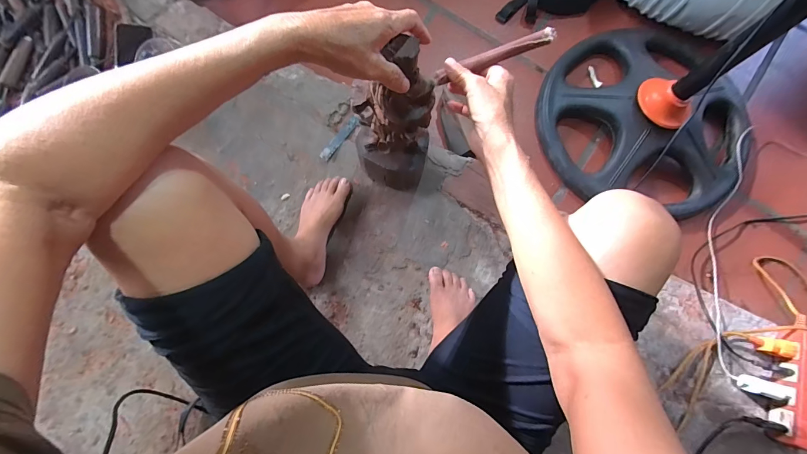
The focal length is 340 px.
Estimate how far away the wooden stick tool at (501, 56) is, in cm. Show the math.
Edges: (432, 81), (556, 33)
Actual size across the line of sight: about 15.2 cm
Size in the image = sqrt((556 - 432)^2 + (81 - 33)^2) = 133 px
Depth = focal length * actual size / size in the image = 340 * 15.2 / 133 = 38.9 cm
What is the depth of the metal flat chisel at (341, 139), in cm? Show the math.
Edges: (358, 117), (322, 159)
Actual size across the line of sight: about 11.7 cm
Size in the image = sqrt((358 - 322)^2 + (159 - 117)^2) = 55 px
Depth = focal length * actual size / size in the image = 340 * 11.7 / 55 = 72.3 cm
